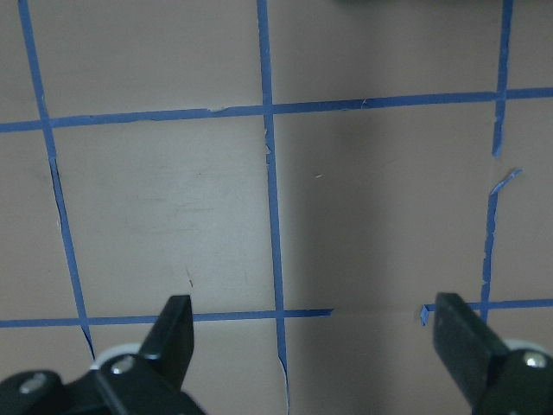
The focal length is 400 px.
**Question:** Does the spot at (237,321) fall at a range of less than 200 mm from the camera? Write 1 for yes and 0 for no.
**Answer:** 0

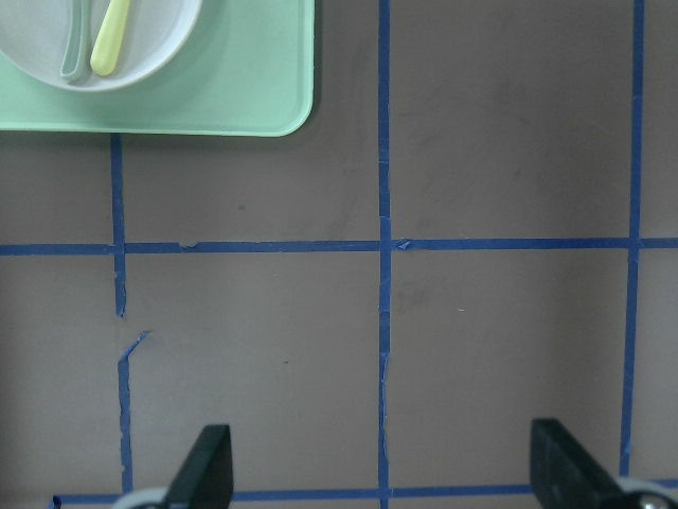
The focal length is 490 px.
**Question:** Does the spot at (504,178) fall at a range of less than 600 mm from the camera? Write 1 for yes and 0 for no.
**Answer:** 1

